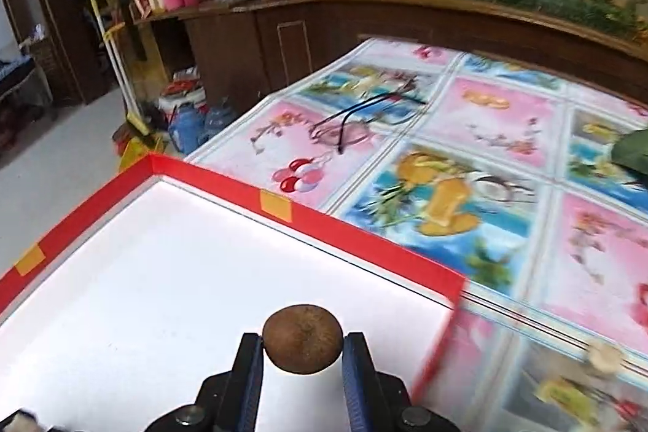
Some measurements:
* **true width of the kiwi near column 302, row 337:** 0.025 m
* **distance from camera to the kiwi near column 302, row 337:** 0.114 m
